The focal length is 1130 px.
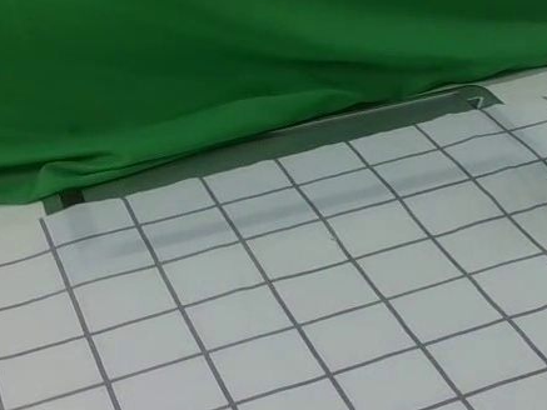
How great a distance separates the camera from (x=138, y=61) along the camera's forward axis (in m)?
0.678

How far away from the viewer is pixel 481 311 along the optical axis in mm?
553

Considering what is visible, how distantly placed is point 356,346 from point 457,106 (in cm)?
24.9

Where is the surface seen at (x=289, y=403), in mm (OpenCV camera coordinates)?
(7, 89, 506)

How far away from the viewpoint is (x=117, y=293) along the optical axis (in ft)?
1.913

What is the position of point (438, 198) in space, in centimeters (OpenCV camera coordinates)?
(9.5, -0.4, 64.3)

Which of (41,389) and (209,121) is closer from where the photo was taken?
(41,389)

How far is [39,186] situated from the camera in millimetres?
660

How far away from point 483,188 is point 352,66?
128 millimetres

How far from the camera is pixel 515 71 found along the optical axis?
767 mm

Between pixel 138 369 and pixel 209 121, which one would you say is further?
pixel 209 121

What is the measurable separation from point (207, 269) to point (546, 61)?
31.1 cm

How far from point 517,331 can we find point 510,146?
178 millimetres

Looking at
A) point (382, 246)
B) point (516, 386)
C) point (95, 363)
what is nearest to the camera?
point (516, 386)

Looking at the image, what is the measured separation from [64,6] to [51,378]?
226 millimetres

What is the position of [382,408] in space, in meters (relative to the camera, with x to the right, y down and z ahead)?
(0.048, 0.091, 0.499)

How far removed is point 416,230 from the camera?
61.5cm

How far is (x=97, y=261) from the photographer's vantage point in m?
0.607

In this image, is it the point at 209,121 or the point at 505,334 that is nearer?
the point at 505,334

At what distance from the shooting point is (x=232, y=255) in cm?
60.4

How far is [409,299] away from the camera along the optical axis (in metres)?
0.564

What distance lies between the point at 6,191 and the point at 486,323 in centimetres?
29.0

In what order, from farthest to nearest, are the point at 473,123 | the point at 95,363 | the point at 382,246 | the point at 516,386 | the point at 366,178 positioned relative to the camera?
the point at 473,123
the point at 366,178
the point at 382,246
the point at 95,363
the point at 516,386
